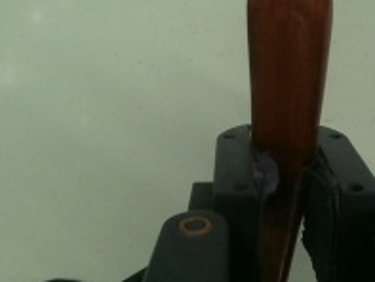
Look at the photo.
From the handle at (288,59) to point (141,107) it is 0.111 meters.
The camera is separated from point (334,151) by 0.092 meters.
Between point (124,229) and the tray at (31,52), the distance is 0.095 meters.
